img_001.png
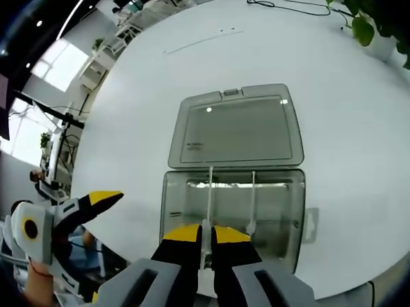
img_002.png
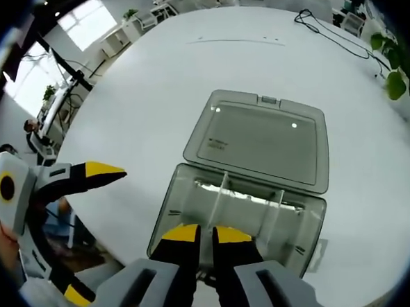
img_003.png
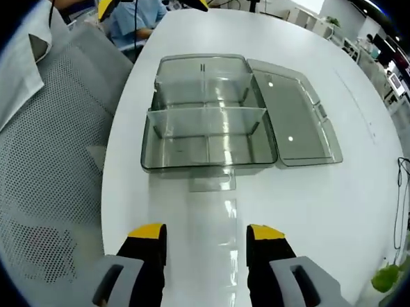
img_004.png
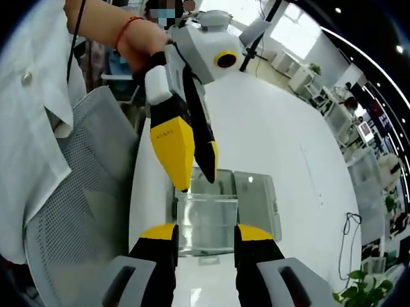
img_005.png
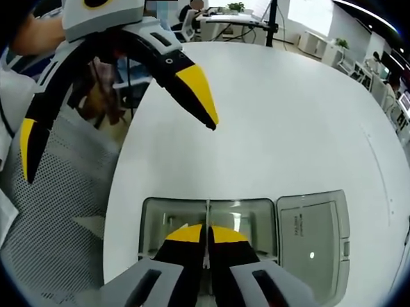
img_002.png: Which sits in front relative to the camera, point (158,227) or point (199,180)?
Point (158,227).
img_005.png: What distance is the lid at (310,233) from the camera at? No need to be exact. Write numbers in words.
Eleven centimetres.
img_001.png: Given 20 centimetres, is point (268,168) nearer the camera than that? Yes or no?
Yes.
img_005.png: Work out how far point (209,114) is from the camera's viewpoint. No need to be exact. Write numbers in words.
Ten centimetres.
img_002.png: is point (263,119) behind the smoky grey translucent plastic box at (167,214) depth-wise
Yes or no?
Yes.
